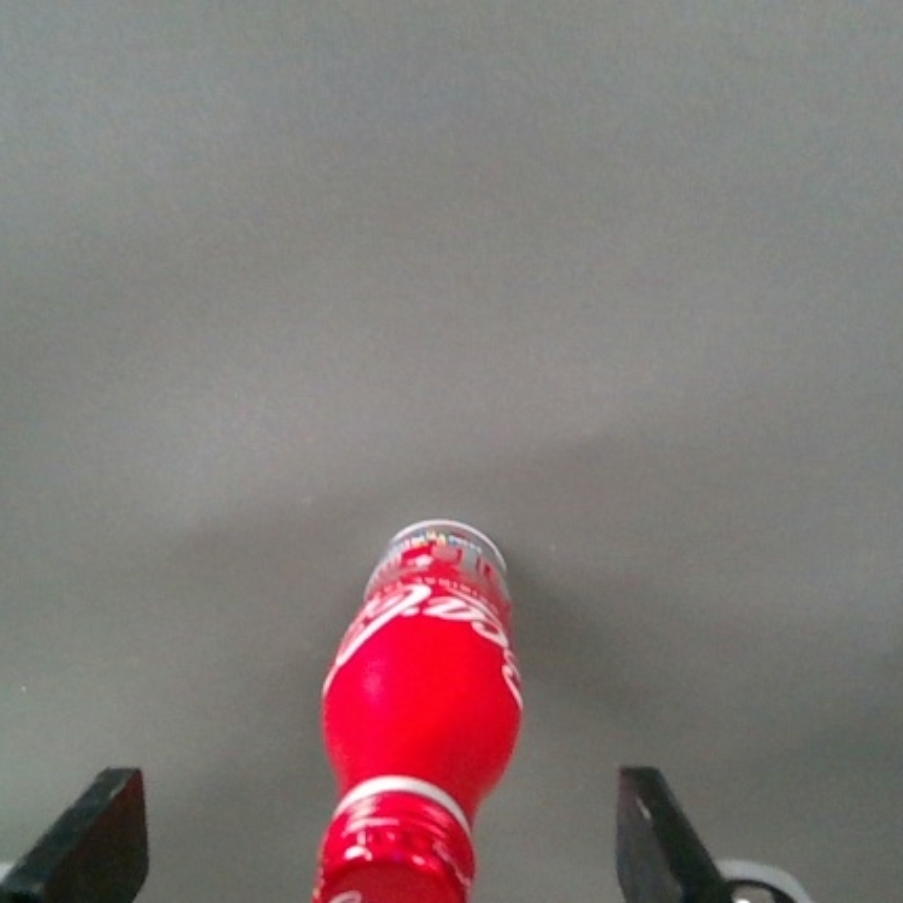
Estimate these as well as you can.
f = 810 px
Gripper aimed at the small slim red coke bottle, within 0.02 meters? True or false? True.
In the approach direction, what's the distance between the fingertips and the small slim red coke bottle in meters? 0.036 meters.
